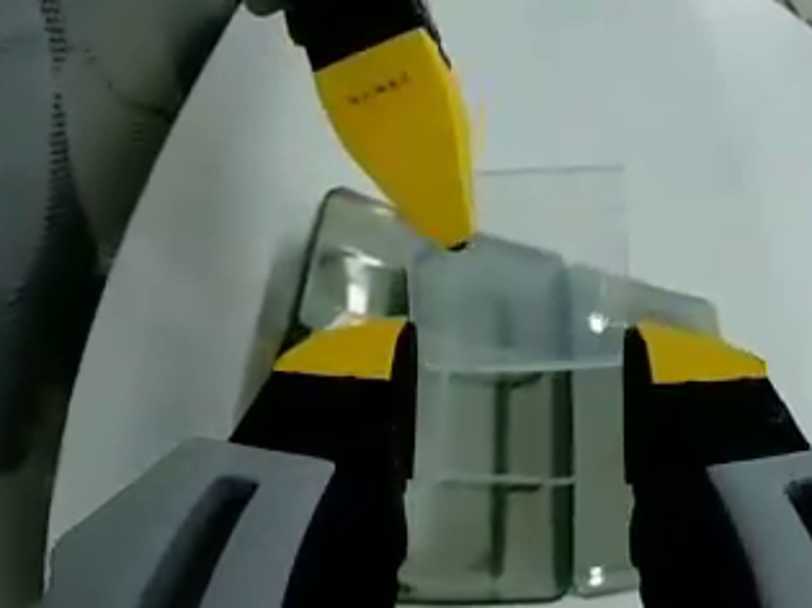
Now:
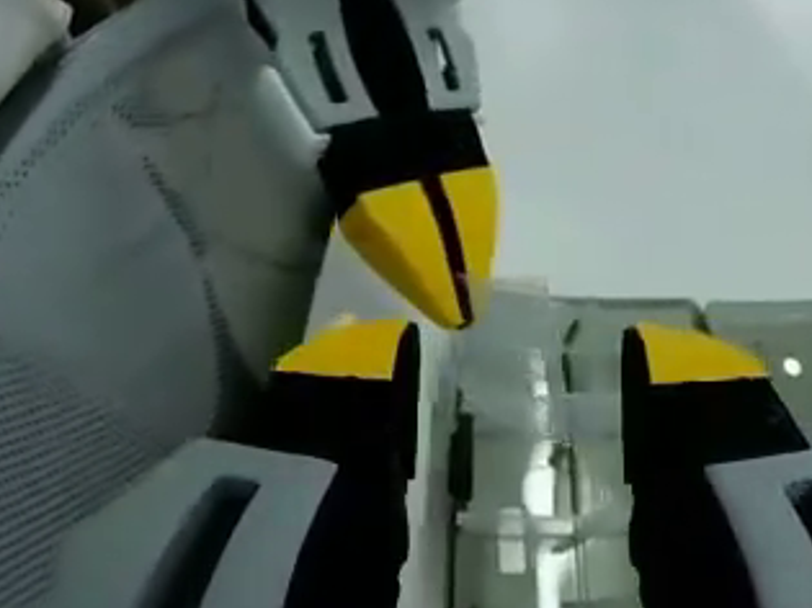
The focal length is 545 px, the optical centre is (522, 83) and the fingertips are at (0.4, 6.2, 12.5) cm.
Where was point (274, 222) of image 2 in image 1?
[145, 56]
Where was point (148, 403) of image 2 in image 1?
out of view
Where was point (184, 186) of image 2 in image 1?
out of view
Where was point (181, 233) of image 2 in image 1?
[47, 44]
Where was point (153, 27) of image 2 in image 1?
out of view
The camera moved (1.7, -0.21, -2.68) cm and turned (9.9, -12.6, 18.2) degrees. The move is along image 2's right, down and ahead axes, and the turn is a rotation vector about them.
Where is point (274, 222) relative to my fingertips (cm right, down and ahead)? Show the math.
In image 1: (145, 56)
Lens distortion: too large to triangulate
Depth ≈ 29.1 cm
Right of the camera ≈ -14.6 cm
Down from the camera ≈ 8.3 cm
From the fingertips = (right, down, depth) - fingertips = (-14.6, 8.3, 29.1) - (0.4, 6.2, 12.5) = (-15.0, 2.1, 16.6) cm
Between the fingers? no
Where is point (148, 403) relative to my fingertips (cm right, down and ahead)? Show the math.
In image 1: out of view, so can't triangulate
Depth ≈ 17.6 cm
Right of the camera ≈ -17.4 cm
Down from the camera ≈ 14.9 cm
From the fingertips = (right, down, depth) - fingertips = (-17.4, 14.9, 17.6) - (0.4, 6.2, 12.5) = (-17.8, 8.7, 5.1) cm
Between the fingers? no
